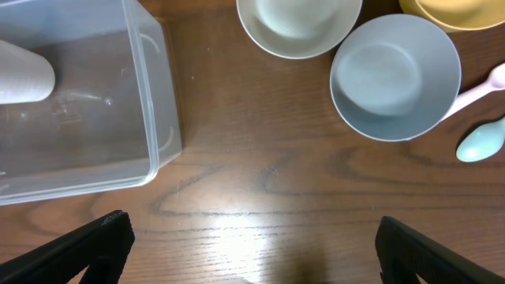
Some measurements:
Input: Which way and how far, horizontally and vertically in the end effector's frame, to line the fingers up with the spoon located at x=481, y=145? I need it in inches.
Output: 9.9 inches to the right; 1.9 inches down
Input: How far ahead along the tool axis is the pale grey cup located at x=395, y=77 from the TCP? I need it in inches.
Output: approx. 8.6 inches
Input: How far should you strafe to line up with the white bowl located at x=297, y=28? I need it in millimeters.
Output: 51 millimeters to the right
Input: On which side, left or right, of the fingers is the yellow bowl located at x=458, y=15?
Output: right
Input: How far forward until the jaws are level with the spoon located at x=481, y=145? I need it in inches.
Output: approx. 7.0 inches
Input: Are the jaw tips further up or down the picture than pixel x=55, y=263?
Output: up
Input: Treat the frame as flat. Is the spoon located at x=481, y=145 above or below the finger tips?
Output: above
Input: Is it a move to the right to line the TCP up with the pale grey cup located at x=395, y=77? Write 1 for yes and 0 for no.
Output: 1
